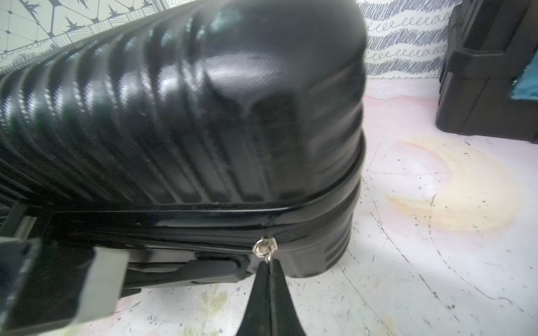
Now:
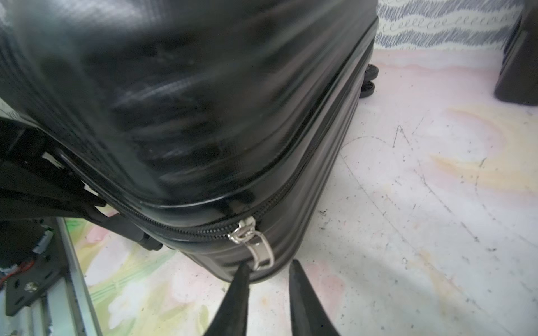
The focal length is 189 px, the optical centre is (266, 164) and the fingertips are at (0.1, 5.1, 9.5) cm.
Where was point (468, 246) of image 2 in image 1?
[427, 305]
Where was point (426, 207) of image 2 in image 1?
[385, 259]
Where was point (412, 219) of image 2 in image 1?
[372, 275]
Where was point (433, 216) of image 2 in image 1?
[392, 269]
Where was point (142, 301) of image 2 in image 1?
out of view
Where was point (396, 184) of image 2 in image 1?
[354, 232]
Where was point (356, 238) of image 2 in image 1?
[316, 305]
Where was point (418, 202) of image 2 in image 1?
[376, 252]
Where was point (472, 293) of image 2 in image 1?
out of view
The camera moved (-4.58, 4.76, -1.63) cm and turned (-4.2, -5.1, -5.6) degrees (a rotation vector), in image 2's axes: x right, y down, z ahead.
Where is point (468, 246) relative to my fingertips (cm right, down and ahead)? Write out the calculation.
Match in image 1: (427, 305)
Lens distortion: small
With the camera's turn undone = (427, 305) rotated by (4.2, 5.1, 5.6) degrees = (433, 310)
Shift in y = 310 - 246 = 64 px
Pixels from centre = 310 - 164 = 146 px
Depth = (focal length * move down - pixels from centre * move ahead) / shift = (189 * 4.76 - 146 * (-1.63)) / 64 = (899.64 - (-237.98)) / 64 = 1137.62 / 64 = 17.8 cm
Right of the camera: about 19.1 cm
Down from the camera: about 7.2 cm
Offset = (right, down, depth) - fingertips = (19.1, 7.2, 17.8) - (0.1, 5.1, 9.5) = (19.0, 2.1, 8.3) cm
Would the fingertips close on that exact spot? no
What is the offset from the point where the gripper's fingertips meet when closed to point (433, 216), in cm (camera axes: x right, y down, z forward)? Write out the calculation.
Match in image 1: (392, 269)
Lens distortion: small
With the camera's turn undone = (392, 269) rotated by (4.2, 5.1, 5.6) degrees = (401, 270)
Shift in y = 270 - 216 = 54 px
Pixels from centre = 270 - 164 = 106 px
Depth = (focal length * move down - pixels from centre * move ahead) / shift = (189 * 4.76 - 106 * (-1.63)) / 54 = (899.64 - (-172.78)) / 54 = 1072.42 / 54 = 19.9 cm
Right of the camera: about 17.7 cm
Down from the camera: about 5.1 cm
Offset = (right, down, depth) - fingertips = (17.7, 5.1, 19.9) - (0.1, 5.1, 9.5) = (17.6, 0.0, 10.4) cm
Would the fingertips close on that exact spot? no
